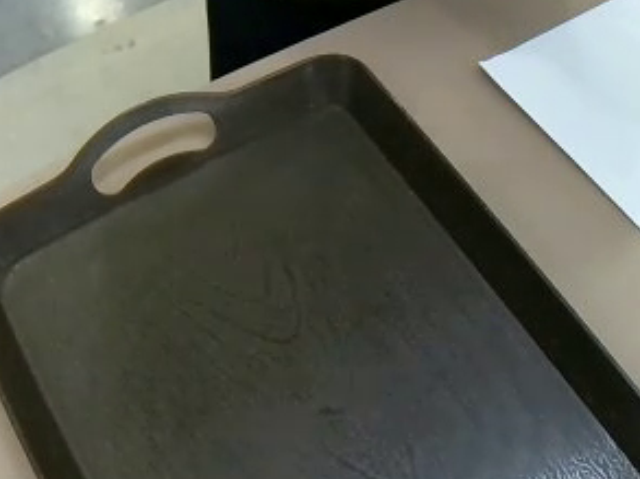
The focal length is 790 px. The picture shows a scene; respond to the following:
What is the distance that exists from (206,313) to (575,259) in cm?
22.4

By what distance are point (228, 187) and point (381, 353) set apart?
143 millimetres

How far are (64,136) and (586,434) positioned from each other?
1.471m

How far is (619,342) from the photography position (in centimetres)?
43.9

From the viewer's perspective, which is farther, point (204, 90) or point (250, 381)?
point (204, 90)

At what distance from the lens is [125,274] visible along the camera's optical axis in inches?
18.04

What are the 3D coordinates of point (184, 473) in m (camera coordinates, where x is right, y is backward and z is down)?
(-0.074, -0.399, 0.120)

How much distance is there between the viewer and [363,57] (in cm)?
54.8

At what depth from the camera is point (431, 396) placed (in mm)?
418

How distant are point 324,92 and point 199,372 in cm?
20.0

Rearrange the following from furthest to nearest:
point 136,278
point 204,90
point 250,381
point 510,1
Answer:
1. point 510,1
2. point 204,90
3. point 136,278
4. point 250,381

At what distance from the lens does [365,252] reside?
0.463 metres

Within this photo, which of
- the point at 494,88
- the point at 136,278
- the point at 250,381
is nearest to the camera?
the point at 250,381

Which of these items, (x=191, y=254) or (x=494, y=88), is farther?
(x=494, y=88)

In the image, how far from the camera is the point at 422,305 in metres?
0.445

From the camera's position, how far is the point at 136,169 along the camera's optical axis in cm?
49.3

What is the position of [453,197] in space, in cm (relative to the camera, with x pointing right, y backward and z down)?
(7.8, -46.3, -2.5)

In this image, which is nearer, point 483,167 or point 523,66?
point 483,167

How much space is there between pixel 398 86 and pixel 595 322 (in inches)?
8.22

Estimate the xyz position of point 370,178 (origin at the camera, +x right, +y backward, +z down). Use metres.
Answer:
(0.031, -0.490, -0.038)

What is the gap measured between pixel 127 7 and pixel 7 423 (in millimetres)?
1608

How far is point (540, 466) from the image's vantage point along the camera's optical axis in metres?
0.397

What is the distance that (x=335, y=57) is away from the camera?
51.0 centimetres
